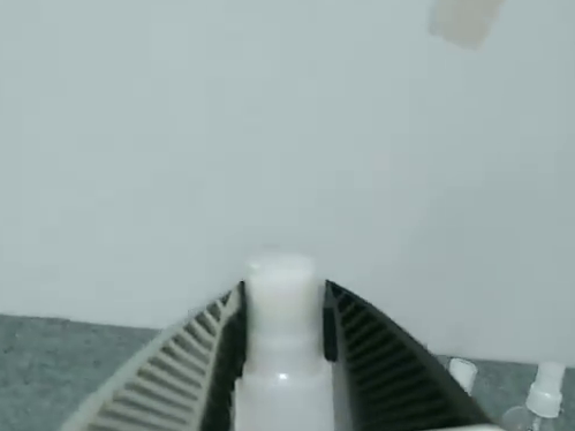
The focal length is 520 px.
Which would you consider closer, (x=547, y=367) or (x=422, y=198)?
(x=547, y=367)

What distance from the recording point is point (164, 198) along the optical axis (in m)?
0.482

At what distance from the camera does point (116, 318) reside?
1.747 ft

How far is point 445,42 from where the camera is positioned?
451mm

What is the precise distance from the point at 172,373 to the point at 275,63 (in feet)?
1.249

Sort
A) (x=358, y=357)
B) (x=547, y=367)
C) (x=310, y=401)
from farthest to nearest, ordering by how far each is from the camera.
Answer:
1. (x=547, y=367)
2. (x=310, y=401)
3. (x=358, y=357)

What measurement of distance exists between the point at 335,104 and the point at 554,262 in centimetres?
32.0

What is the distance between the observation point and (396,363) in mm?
97

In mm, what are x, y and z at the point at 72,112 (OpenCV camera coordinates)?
(-177, -85, 439)

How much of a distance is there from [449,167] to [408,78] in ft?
0.334

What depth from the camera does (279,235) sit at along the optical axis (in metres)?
0.514

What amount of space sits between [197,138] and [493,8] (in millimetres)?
282

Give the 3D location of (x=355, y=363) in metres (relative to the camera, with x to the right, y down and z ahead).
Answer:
(0.013, 0.029, 0.100)

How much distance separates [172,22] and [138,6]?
0.027 meters

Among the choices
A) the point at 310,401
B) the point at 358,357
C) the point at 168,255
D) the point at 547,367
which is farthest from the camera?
the point at 168,255

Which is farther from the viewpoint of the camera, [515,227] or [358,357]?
[515,227]

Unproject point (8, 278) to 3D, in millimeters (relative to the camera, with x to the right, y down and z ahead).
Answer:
(-257, 58, 498)

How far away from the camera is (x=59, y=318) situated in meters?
0.523

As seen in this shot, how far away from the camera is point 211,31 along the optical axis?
0.424 metres

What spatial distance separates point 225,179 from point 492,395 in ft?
1.232

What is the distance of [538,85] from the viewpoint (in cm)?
48.0

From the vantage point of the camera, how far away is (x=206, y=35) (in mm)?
425

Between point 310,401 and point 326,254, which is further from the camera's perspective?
point 326,254
